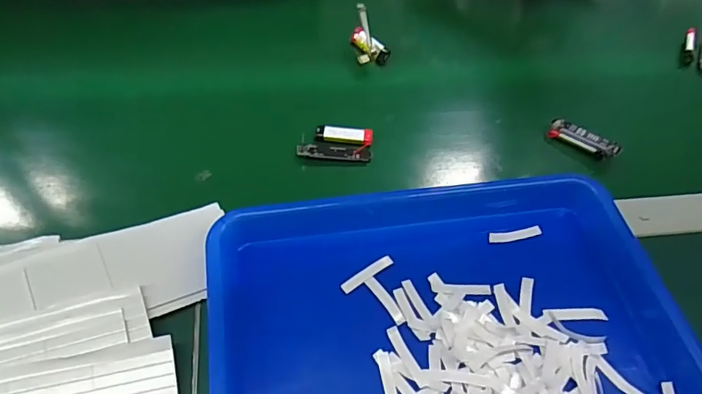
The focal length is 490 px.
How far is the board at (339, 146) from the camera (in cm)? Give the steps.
Edge pixels: (296, 146), (371, 153)
Physical size ≈ 7.2 cm
Apparent size = √((371 − 296)² + (153 − 146)²) = 75 px
Distance from the camera = focal length × physical size / apparent size = 490 × 7.2 / 75 = 47.0 cm
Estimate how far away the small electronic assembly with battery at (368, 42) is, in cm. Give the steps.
Edge pixels: (356, 5), (387, 60)
Physical size ≈ 7.0 cm
Apparent size = √((387 − 356)² + (60 − 5)²) = 63 px
Distance from the camera = focal length × physical size / apparent size = 490 × 7.0 / 63 = 54.4 cm
